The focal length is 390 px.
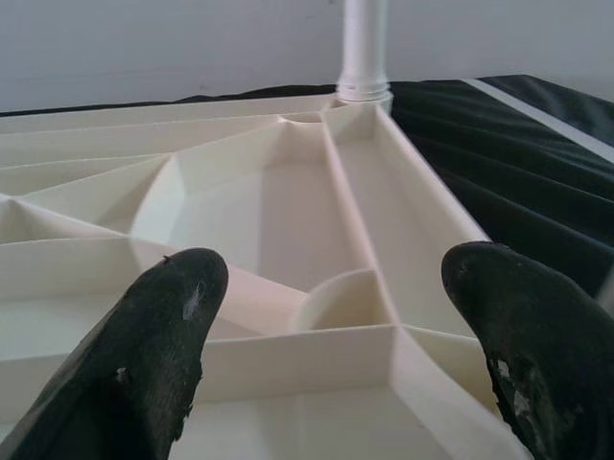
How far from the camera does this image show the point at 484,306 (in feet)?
0.265

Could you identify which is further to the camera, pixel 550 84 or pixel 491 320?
pixel 550 84

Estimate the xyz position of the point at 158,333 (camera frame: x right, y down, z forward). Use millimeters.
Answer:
(-25, 18, 66)

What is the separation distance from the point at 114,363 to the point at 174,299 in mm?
17

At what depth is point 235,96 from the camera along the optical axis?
0.542 metres

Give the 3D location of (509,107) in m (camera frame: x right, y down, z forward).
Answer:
(0.274, -0.160, 0.525)

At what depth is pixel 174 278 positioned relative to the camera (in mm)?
77

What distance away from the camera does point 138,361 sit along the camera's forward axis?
0.197 ft

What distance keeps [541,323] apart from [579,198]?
31.9 cm

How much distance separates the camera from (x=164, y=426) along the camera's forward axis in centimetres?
6.7

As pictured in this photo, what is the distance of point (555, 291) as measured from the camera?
0.232 ft

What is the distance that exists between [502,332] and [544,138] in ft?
1.472

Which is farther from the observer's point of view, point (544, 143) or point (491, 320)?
point (544, 143)

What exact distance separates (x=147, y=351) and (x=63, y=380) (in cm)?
1.2

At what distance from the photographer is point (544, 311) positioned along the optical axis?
68mm

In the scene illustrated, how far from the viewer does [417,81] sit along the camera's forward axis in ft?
1.829

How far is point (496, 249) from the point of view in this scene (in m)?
0.089

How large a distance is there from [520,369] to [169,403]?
0.062m

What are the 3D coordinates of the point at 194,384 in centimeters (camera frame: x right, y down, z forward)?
(-2.3, 3.2, 7.9)

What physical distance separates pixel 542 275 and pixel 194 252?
0.252ft
